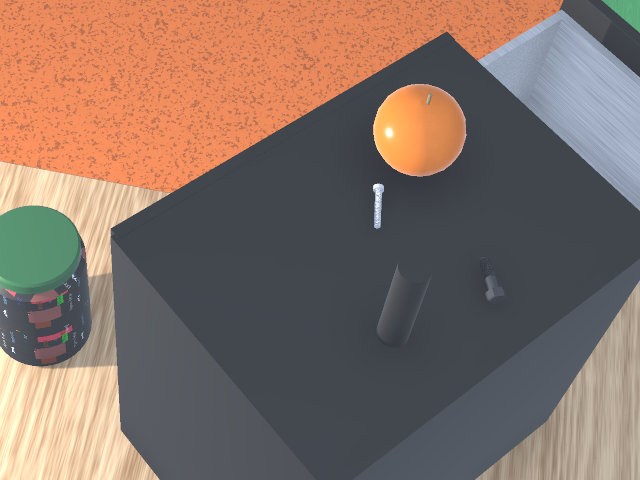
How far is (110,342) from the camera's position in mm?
1143

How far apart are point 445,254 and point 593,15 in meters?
0.299

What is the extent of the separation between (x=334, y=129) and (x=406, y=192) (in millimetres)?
74

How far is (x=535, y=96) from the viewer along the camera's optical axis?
3.683 feet

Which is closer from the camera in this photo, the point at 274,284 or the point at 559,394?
the point at 274,284

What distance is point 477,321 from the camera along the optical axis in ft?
2.698

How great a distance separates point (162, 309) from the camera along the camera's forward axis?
2.679ft

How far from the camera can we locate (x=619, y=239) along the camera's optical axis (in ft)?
2.865

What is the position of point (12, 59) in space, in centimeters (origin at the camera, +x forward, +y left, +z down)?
(226.6, 57.5, -33.8)

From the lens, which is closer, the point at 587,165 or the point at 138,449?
the point at 587,165

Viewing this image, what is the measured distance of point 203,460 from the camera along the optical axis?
929 millimetres

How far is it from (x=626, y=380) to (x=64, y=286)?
21.63 inches

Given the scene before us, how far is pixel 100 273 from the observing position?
118.1 centimetres

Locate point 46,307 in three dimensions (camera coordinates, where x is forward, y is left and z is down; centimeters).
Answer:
(102.8, 23.2, 5.7)

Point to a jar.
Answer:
(42,286)

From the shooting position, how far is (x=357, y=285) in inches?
32.55

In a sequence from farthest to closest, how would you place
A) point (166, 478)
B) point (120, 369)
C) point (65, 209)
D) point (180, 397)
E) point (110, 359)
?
point (65, 209) → point (110, 359) → point (166, 478) → point (120, 369) → point (180, 397)

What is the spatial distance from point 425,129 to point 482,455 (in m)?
0.336
